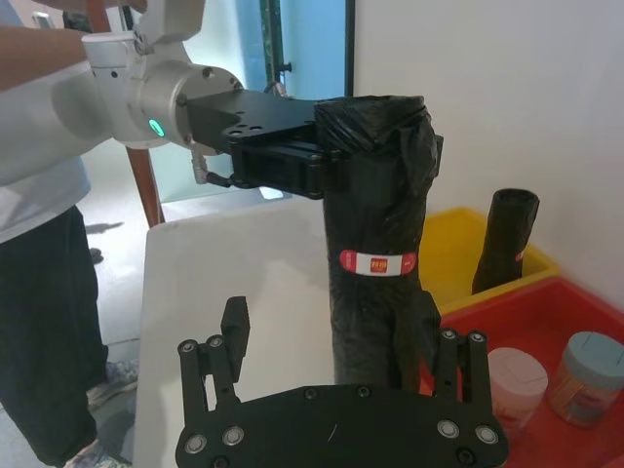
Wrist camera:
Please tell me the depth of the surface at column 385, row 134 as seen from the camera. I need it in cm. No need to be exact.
Somewhere near 15 centimeters.

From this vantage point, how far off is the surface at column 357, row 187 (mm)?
It's roughly 164 millimeters from the lens.

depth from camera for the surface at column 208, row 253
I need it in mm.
Estimated at 636 millimeters.

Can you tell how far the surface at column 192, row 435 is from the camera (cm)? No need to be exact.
The depth is 10 centimeters.

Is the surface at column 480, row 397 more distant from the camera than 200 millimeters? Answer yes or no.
No.

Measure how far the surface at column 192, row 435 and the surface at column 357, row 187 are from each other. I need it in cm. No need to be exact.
They're about 11 centimeters apart.

